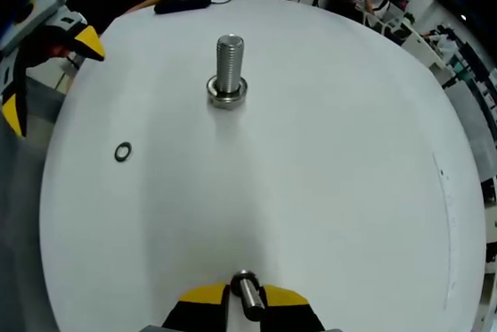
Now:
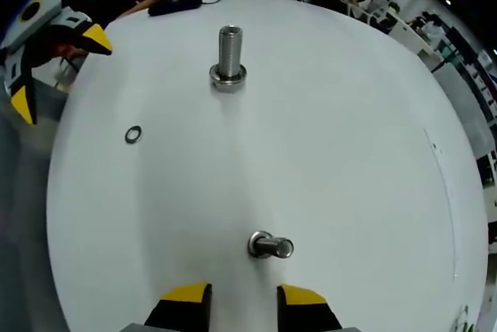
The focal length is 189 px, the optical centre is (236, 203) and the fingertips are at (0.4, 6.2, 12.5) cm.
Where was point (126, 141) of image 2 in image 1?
[116, 159]
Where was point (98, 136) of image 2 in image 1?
[90, 148]
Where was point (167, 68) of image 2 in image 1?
[163, 75]
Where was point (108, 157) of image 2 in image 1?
[99, 170]
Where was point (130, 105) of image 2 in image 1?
[124, 116]
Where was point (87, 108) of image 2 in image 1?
[82, 114]
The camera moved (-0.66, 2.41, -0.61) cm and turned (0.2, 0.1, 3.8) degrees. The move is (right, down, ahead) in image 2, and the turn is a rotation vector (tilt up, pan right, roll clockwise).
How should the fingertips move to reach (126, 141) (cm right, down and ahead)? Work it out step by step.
Same point in image 1: (116, 159)
Lens distortion: too large to triangulate
Depth ≈ 14.8 cm
Right of the camera ≈ -10.2 cm
Down from the camera ≈ -5.7 cm
From the fingertips = (right, down, depth) − fingertips = (-10.2, -5.7, 14.8) − (0.4, 6.2, 12.5) = (-10.6, -11.9, 2.3) cm
Would the fingertips close on that exact spot? no
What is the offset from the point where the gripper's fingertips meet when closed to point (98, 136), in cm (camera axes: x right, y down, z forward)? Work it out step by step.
Same point in image 1: (90, 148)
Lens distortion: too large to triangulate
Depth ≈ 14.8 cm
Right of the camera ≈ -14.2 cm
Down from the camera ≈ -6.9 cm
From the fingertips = (right, down, depth) − fingertips = (-14.2, -6.9, 14.8) − (0.4, 6.2, 12.5) = (-14.6, -13.1, 2.3) cm
Would the fingertips close on that exact spot? no
